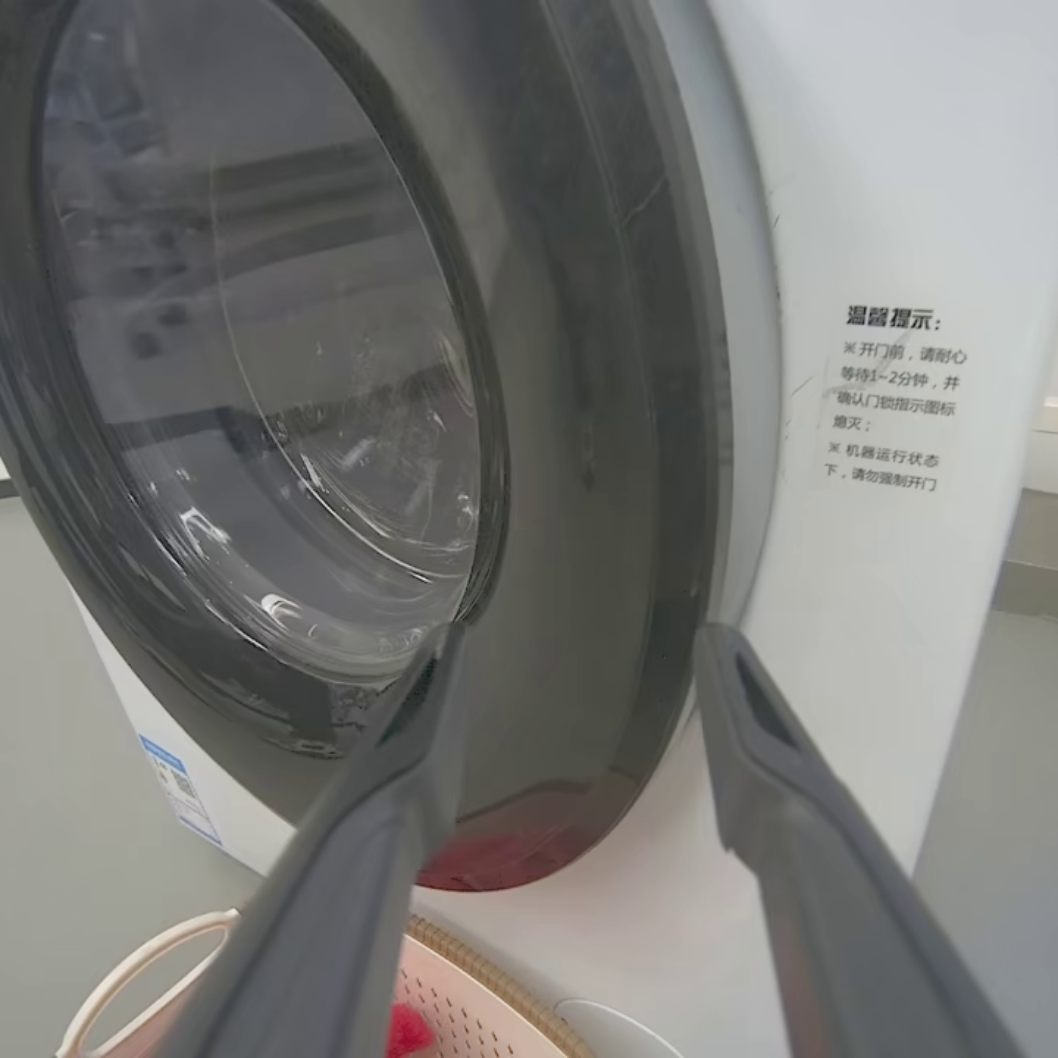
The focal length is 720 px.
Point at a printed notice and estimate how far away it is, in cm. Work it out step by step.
Location: (897, 369)
Opposite edges: (883, 491), (904, 308)
Size in the image = √((904 − 883)² + (491 − 308)²) = 184 px
Real size ≈ 4.6 cm
Depth = focal length × real size ÷ size in the image = 720 × 4.6 ÷ 184 = 18.0 cm
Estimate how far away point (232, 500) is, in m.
0.409
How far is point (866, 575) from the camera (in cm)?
19.8
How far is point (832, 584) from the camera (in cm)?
20.5
